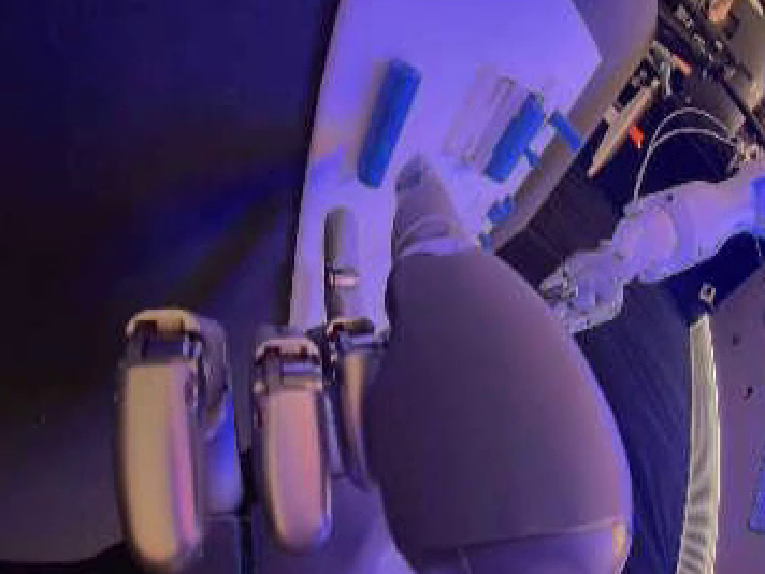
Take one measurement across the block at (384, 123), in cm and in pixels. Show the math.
Actual size ≈ 4.9 cm
Edges: (363, 181), (408, 63)
Apparent size = √((408 - 363)² + (181 - 63)²) = 126 px
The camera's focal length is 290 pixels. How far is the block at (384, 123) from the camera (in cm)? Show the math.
Distance from the camera = focal length · actual size / apparent size = 290 · 4.9 / 126 = 11.3 cm
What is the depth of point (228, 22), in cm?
6.0
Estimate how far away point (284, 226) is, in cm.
14.1
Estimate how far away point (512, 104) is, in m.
0.176
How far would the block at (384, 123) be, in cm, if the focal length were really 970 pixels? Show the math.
Distance from the camera = focal length · actual size / apparent size = 970 · 4.9 / 126 = 37.7 cm
